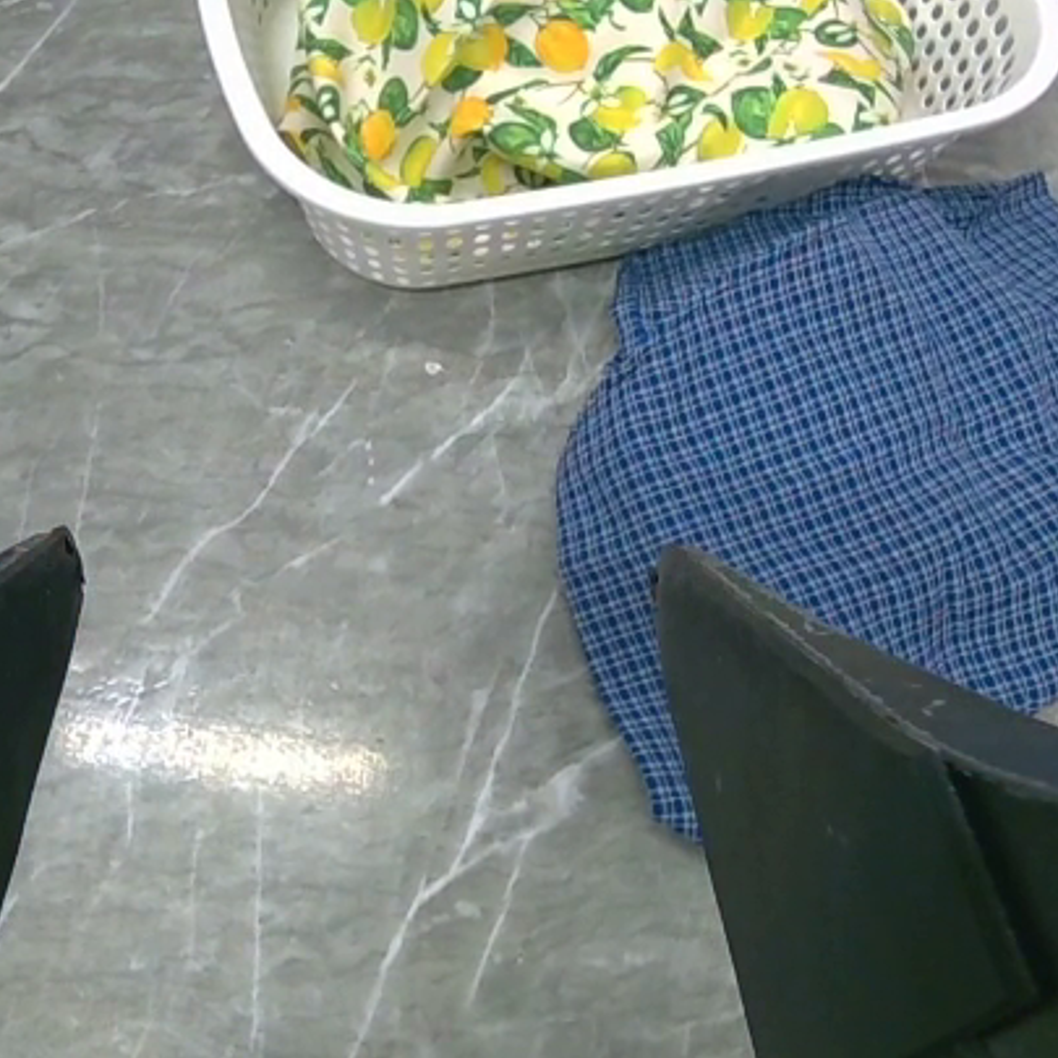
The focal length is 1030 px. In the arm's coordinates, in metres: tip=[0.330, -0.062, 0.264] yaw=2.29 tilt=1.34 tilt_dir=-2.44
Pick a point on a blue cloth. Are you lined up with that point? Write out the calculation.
Blue cloth: pixel (884, 395)
Going straight down, the gripper lands at: (348, 795)
Error right in the image ≈ 0.199 m
Error up in the image ≈ 0.141 m
Image right, in the arm's axes = (cos(yaw), sin(yaw)) = (cos(2.29), sin(2.29)) = (-0.659, 0.752)
Image up, in the arm's axes = (-sin(yaw), cos(yaw)) = (-0.752, -0.659)
Move = error right · image right + error up · image up = 0.199 · (-0.659, 0.752) + 0.141 · (-0.752, -0.659) = (-0.237, 0.057) m
Target = tip + move = (0.330, -0.062) + (-0.237, 0.057) = (0.093, -0.005) m
Length of the move = √((-0.237)² + 0.057²) = 0.244 m
Lined up (within 0.02 m)? 0.244 ≥ 0.02, so no
